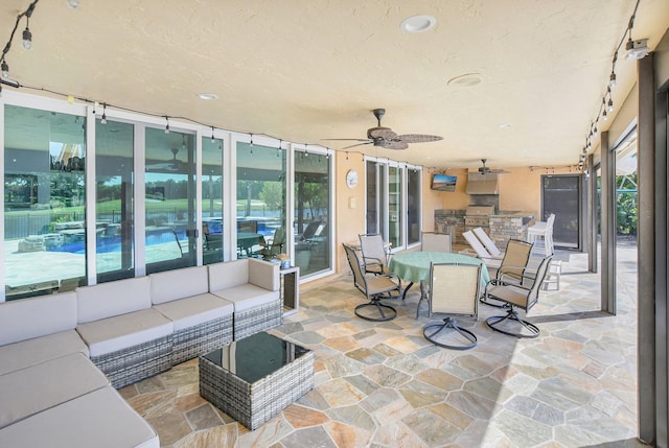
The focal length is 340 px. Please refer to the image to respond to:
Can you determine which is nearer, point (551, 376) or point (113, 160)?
point (551, 376)

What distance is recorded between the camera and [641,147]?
221cm

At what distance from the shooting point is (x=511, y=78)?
2.75 m

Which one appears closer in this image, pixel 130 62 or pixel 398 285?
pixel 130 62

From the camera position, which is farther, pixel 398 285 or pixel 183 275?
pixel 398 285

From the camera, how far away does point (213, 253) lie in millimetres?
4605

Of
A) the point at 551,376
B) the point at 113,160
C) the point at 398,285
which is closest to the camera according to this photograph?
the point at 551,376

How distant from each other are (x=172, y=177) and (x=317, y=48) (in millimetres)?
2819

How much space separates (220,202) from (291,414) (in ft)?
9.92

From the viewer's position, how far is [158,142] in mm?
4051

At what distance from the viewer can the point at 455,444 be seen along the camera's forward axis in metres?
2.19

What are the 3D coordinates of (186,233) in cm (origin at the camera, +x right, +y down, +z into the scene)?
(-190, 12, 432)

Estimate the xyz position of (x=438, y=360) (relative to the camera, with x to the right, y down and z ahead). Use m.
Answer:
(1.01, 1.33, 3.28)

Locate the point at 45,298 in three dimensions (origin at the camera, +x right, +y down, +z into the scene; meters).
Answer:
(-2.42, 0.62, 2.82)

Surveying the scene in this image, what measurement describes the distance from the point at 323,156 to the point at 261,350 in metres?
4.25

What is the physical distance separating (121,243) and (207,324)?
1.41 metres

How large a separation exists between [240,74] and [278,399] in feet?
8.14

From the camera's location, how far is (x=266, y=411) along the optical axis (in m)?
2.39

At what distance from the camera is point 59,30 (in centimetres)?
193

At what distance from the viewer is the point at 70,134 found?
3.40 metres

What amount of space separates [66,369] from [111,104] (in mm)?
2519

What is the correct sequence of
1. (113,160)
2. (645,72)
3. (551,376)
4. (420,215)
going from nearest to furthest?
(645,72) < (551,376) < (113,160) < (420,215)

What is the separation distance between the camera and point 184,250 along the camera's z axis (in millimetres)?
4320
